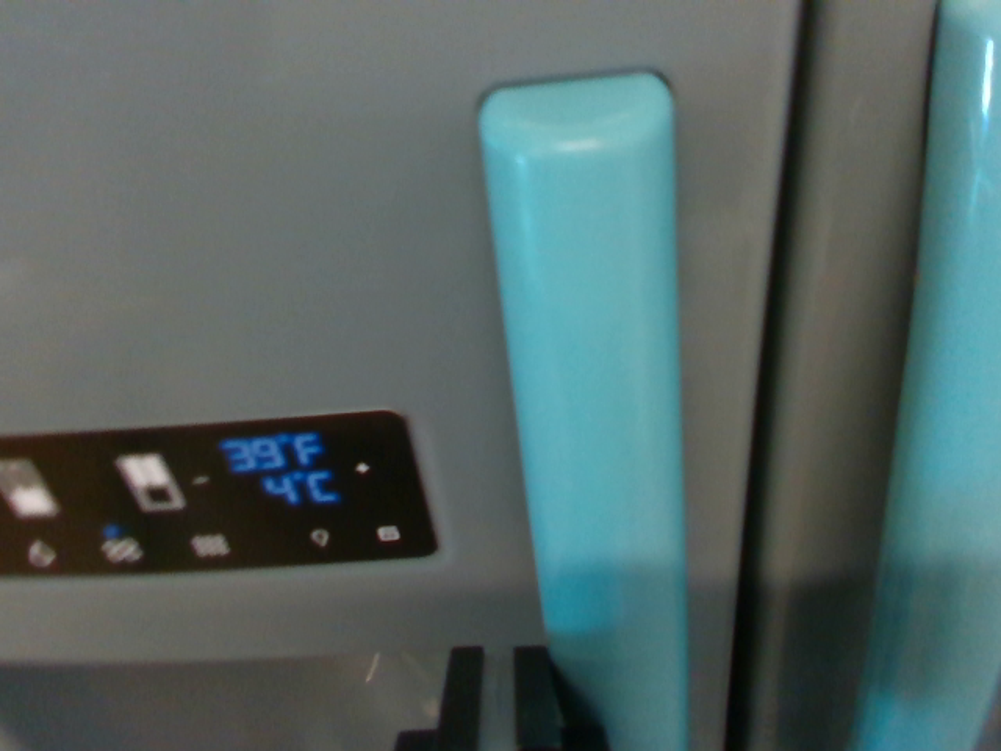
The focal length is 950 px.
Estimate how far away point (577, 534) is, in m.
0.130
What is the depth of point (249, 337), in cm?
14.2
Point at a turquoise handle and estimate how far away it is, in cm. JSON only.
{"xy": [579, 152], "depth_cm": 10.6}
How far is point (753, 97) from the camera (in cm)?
11.5
